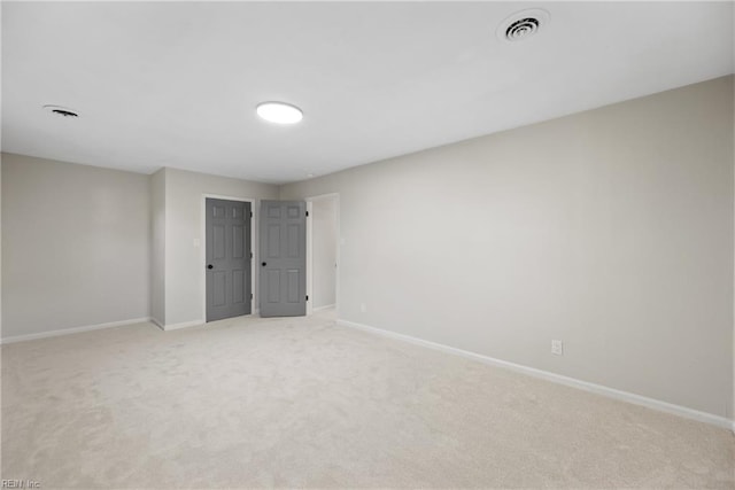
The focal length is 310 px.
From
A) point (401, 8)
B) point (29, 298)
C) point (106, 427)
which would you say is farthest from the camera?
point (29, 298)

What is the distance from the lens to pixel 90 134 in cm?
325

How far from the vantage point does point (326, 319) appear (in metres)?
5.17

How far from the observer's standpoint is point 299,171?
489cm

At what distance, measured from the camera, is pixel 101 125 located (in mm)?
2998

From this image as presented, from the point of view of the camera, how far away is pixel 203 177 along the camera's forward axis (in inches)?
195

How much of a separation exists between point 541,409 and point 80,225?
6018mm

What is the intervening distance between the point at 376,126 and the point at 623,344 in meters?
2.84

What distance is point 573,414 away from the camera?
2.30 meters

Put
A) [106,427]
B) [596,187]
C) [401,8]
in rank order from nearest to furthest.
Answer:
1. [401,8]
2. [106,427]
3. [596,187]

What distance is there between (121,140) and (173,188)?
1.25 m

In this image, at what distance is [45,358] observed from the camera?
340cm

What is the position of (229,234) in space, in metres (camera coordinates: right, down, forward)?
(-2.37, -0.18, 5.35)

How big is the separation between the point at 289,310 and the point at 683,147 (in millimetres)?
5182

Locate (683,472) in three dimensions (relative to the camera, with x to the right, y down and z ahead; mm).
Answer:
(1758, 1263, 1733)

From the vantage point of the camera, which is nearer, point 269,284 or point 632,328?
point 632,328

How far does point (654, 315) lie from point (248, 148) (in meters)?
4.21

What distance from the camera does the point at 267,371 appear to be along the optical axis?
308cm

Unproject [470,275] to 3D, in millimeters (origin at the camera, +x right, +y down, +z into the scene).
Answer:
(1126, 340, 3418)

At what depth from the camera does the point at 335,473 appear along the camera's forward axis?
173cm

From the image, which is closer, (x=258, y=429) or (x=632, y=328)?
(x=258, y=429)

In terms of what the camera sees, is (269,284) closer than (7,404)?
No

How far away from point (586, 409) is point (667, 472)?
2.11 ft
